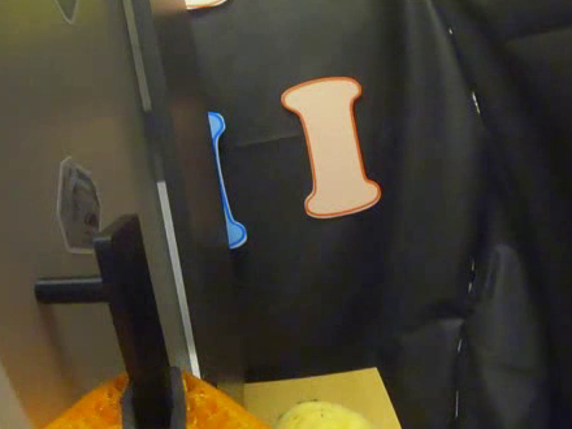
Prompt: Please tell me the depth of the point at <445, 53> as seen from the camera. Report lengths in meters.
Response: 0.794

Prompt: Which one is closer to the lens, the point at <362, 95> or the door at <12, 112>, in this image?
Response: door at <12, 112>

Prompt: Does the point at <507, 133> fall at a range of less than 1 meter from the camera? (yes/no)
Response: Yes.

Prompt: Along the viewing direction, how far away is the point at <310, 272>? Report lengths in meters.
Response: 0.883

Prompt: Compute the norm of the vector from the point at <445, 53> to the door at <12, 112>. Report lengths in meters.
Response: 0.885

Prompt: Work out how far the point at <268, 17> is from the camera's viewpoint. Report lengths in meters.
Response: 0.771

